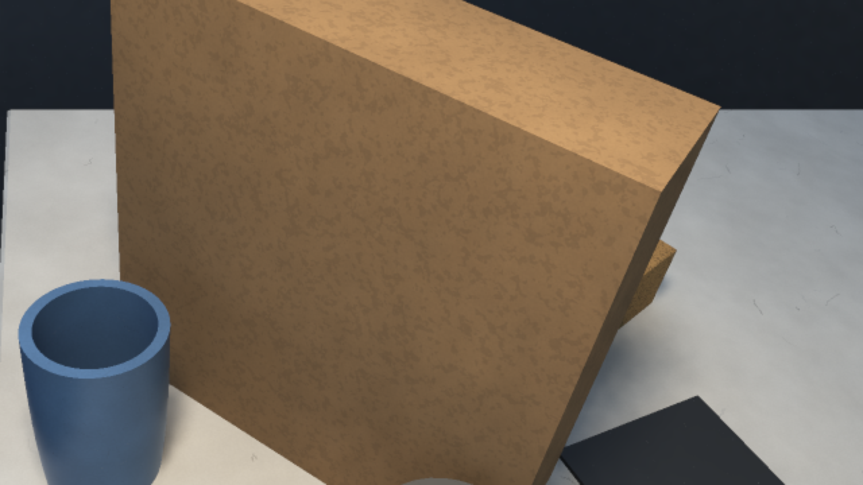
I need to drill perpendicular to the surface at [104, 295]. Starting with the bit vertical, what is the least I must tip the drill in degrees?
90 degrees
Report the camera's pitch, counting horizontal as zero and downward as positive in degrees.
37 degrees
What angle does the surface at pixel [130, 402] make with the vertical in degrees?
0 degrees
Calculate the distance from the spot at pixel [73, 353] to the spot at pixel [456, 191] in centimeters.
16.2 centimeters
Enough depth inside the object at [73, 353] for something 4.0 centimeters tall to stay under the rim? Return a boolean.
true
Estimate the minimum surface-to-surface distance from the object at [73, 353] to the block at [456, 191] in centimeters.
2.1 centimeters
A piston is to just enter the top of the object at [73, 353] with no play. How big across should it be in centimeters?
3.9 centimeters
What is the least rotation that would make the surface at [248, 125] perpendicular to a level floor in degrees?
0 degrees
